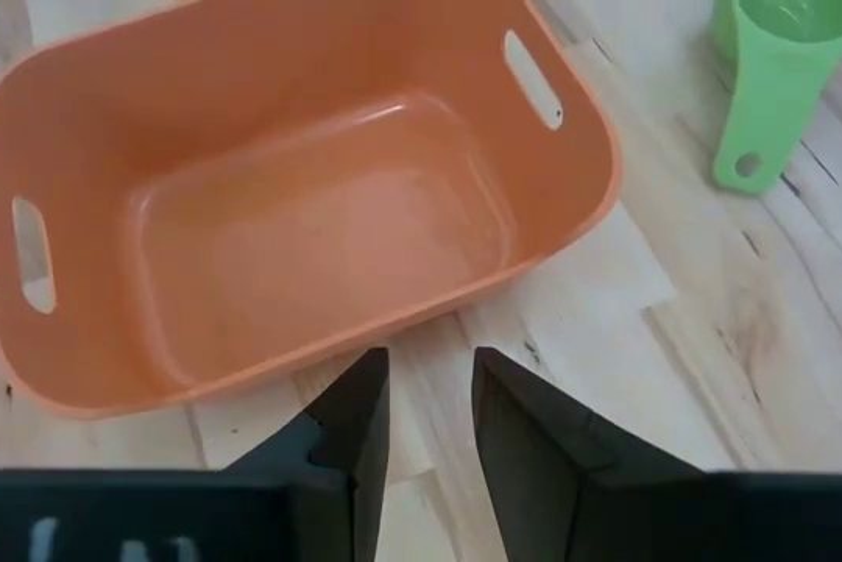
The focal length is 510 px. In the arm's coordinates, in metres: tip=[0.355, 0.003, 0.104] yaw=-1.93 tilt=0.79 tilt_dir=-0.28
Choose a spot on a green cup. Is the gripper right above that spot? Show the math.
Green cup: at (760, 41)
Going straight down, the gripper lands at: (431, 441)
Offset right in the image ~ 0.162 m
Offset up in the image ~ 0.177 m
Image right, in the arm's axes = (cos(yaw), sin(yaw)) = (cos(-1.93), sin(-1.93)) = (-0.352, -0.936)
Image up, in the arm's axes = (-sin(yaw), cos(yaw)) = (0.936, -0.352)
Move = offset right * image right + offset up * image up = 0.162 * (-0.352, -0.936) + 0.177 * (0.936, -0.352) = (0.109, -0.214) m
Goal = tip + move = (0.355, 0.003) + (0.109, -0.214) = (0.464, -0.211) m
Length of the move = sqrt(0.109**2 + (-0.214)**2) = 0.240 m
Lined up (within 0.02 m)? 0.240 >= 0.02, so no
